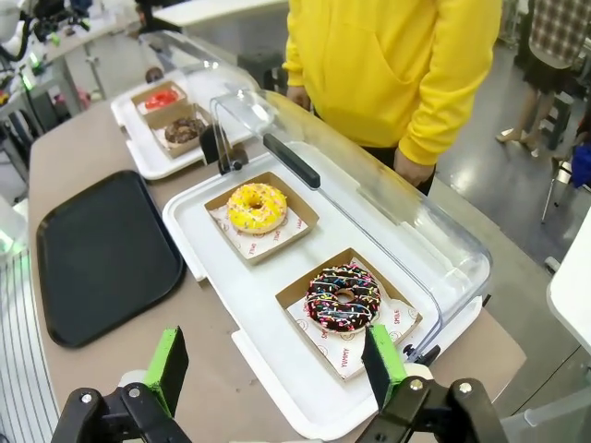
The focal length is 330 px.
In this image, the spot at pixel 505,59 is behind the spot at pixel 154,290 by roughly 263 centimeters.
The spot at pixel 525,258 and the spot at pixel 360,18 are 151 centimeters apart.
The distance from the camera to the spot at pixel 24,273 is 63 centimeters.
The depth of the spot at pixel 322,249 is 49 centimeters.
